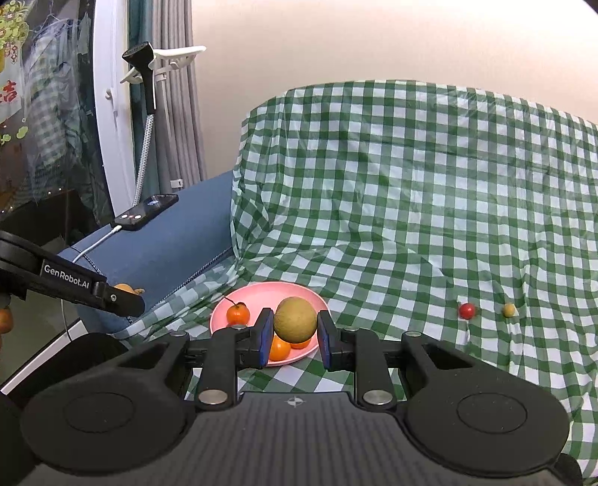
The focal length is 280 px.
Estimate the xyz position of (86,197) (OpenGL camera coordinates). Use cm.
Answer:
(-151.4, 37.6, -156.8)

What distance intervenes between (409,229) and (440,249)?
0.095m

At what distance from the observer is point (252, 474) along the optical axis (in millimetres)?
35

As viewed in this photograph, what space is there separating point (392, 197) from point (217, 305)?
0.501m

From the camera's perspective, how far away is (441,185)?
2.123 ft

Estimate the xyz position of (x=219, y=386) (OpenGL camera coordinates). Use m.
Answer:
(-0.019, -0.034, -0.061)

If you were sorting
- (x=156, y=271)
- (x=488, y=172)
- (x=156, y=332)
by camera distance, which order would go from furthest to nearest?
(x=488, y=172), (x=156, y=271), (x=156, y=332)

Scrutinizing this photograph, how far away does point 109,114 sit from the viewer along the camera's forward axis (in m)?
0.896

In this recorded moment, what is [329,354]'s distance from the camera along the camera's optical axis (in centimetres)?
9.5

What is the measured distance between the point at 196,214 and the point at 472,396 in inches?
22.88

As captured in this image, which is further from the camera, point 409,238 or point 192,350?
point 409,238

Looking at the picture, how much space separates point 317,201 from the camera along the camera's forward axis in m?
0.761

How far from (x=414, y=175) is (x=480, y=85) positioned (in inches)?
16.02

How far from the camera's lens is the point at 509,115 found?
0.539m

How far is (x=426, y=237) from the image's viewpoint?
2.067ft

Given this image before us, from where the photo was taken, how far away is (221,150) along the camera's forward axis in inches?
45.02

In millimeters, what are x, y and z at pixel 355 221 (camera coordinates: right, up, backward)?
(149, 74, -706)

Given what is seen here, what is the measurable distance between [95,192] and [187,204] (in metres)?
1.626

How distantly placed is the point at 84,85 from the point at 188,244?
1.435m

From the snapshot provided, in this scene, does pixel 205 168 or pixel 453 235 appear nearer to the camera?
pixel 453 235

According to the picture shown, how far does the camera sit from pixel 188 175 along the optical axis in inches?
43.46

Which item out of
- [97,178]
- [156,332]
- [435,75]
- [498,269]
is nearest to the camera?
[156,332]

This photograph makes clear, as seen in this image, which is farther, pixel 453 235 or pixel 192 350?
pixel 453 235
